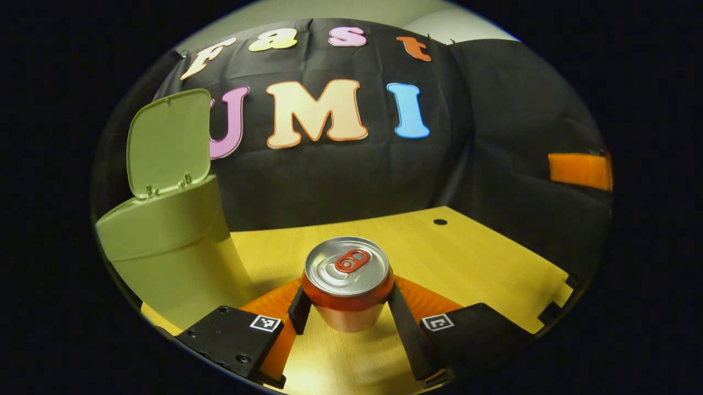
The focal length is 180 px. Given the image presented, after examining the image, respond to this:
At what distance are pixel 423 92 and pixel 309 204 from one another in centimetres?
68.6

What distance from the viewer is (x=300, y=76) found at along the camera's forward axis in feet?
1.542

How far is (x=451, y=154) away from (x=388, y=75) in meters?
0.458

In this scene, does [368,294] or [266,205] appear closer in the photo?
[368,294]

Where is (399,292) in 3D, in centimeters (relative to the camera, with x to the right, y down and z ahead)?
(3.5, 7.5, 10.5)

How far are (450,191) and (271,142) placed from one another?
0.763m

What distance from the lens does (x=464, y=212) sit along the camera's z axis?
2.238ft

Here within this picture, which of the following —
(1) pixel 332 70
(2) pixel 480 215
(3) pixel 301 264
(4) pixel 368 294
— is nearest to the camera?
(4) pixel 368 294

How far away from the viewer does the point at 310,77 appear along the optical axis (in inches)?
18.95

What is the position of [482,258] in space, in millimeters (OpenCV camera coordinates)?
(377, 190, 371)

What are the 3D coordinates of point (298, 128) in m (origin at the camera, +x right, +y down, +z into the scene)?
(-0.175, -0.273, 0.524)

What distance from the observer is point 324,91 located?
0.506 meters

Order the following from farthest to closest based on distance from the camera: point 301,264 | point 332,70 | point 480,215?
1. point 480,215
2. point 332,70
3. point 301,264

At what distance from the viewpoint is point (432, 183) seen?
26.97 inches

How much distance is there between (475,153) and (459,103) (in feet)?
0.864

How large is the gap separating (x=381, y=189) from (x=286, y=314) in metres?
0.615

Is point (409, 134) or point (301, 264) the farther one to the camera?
point (409, 134)

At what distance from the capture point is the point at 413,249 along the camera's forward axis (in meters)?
0.471

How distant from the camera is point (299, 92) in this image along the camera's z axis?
484 mm

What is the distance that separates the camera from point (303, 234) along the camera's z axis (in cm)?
58.3

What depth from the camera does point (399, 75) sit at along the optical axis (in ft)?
1.724

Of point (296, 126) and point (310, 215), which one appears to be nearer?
point (296, 126)

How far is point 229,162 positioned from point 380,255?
2.083ft
